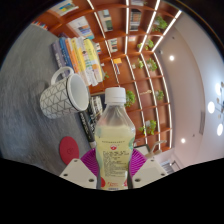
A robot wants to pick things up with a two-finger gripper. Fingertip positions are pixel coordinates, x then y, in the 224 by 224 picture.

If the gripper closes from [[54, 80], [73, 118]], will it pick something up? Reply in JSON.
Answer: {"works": true}

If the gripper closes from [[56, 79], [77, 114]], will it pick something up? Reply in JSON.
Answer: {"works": true}

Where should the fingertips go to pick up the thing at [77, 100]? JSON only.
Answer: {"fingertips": [[63, 76], [76, 115]]}

